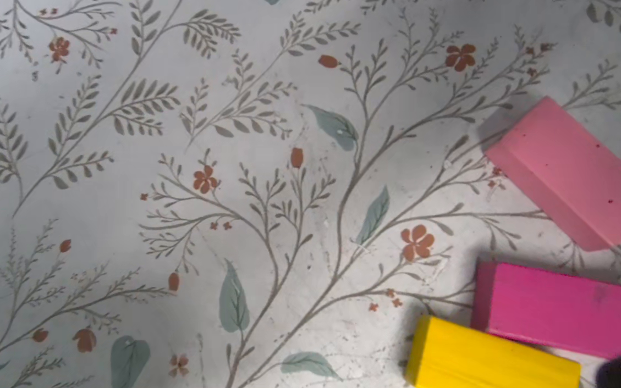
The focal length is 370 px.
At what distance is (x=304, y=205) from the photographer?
184mm

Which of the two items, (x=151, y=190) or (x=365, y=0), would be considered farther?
(x=365, y=0)

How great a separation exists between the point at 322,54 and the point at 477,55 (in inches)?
2.93

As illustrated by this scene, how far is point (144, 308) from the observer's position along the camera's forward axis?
16.4cm

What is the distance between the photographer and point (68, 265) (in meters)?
0.17

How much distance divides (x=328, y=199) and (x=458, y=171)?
0.06 m

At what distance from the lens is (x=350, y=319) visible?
17.2cm

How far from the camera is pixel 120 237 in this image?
0.17 meters

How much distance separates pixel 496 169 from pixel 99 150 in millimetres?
197

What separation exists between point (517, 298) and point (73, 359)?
7.98 inches

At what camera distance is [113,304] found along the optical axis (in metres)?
0.16

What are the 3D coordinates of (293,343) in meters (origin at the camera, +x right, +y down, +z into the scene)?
(-0.008, 0.066, 0.167)

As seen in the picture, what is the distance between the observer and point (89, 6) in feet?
0.67

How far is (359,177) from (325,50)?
0.07 meters

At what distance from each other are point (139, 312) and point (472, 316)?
0.508 ft

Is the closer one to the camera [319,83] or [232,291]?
[232,291]

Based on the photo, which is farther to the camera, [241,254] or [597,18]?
[597,18]

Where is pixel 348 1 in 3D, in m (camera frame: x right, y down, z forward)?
(0.016, -0.092, 0.214)

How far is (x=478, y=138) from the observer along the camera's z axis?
20.0 cm

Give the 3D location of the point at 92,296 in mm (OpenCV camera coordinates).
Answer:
(-109, 48, 163)

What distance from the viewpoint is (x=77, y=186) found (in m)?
0.18
